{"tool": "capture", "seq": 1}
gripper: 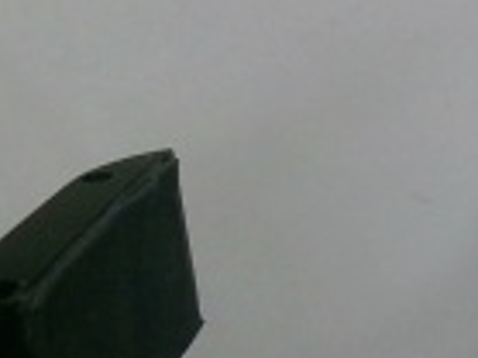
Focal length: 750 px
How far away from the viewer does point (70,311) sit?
8.1 cm.
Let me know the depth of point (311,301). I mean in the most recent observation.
18.1 cm.
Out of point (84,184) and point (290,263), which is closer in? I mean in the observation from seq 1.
Point (84,184).
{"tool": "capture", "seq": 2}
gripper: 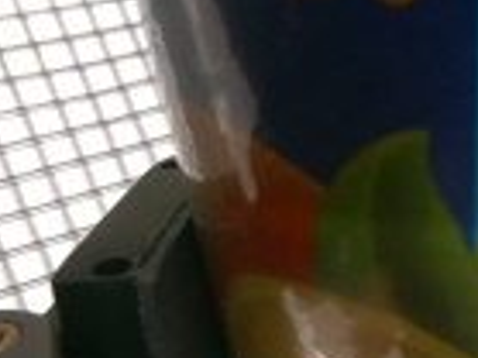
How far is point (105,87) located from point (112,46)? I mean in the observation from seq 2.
1.8 cm.
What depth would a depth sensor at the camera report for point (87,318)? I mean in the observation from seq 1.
8.4 cm.
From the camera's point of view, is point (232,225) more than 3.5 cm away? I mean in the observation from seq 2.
Yes.
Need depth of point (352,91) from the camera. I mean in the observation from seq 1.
21.3 cm.
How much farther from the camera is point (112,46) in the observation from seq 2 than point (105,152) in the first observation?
10.9 cm.
